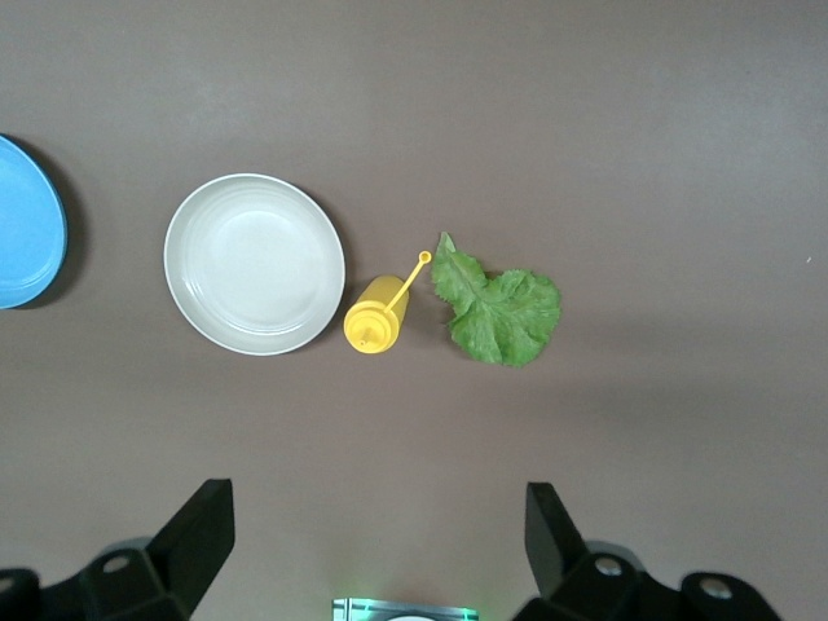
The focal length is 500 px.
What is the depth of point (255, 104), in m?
0.519
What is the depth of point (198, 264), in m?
0.555
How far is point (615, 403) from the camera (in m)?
0.581
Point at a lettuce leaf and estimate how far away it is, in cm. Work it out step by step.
Position in the image: (507, 316)
Opposite edges: (434, 284), (550, 335)
Span in the image = √((550 − 434)² + (335 − 284)²) = 127 px
Real span ≈ 14.0 cm
Distance from the camera = focal length × real span ÷ span in the image = 500 × 14.0 ÷ 127 = 55.1 cm
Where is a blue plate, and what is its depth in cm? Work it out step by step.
Position in the image: (32, 220)
Opposite edges: (33, 162), (33, 298)
Span in the image = 298 − 162 = 136 px
Real span ≈ 14.8 cm
Distance from the camera = focal length × real span ÷ span in the image = 500 × 14.8 ÷ 136 = 54.4 cm
